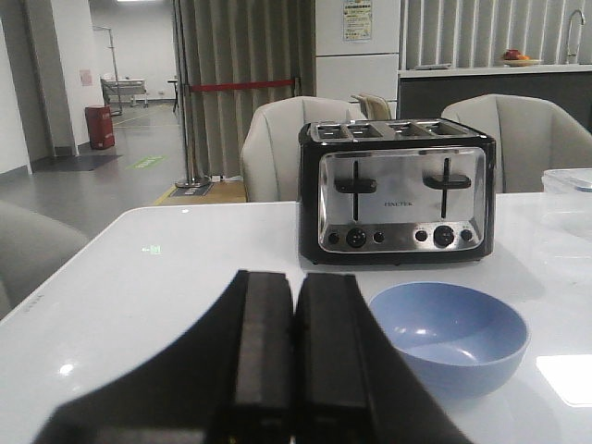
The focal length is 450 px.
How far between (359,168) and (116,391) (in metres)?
0.532

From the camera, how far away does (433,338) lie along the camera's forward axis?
444 mm

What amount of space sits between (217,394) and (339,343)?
0.026 m

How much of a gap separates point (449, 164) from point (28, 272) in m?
0.632

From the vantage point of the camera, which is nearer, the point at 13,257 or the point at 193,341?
the point at 193,341

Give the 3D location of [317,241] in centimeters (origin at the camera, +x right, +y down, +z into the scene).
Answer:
(2.8, 5.4, 60.3)

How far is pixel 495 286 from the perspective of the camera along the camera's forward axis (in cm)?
56.0

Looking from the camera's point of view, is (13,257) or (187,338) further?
(13,257)

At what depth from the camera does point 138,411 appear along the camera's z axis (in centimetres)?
6.2

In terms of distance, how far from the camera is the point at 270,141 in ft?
5.022

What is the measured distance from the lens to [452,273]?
1.957ft

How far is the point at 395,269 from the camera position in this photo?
2.014ft

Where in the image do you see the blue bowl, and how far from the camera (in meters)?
(449, 336), 0.441 meters

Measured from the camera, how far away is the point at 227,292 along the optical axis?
10.4 centimetres

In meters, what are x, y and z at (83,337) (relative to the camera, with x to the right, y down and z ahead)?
(-0.225, 0.143, 0.483)

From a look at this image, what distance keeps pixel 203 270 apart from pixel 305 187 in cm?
18.6

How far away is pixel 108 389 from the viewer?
6.6cm

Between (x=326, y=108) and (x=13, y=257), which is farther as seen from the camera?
(x=326, y=108)
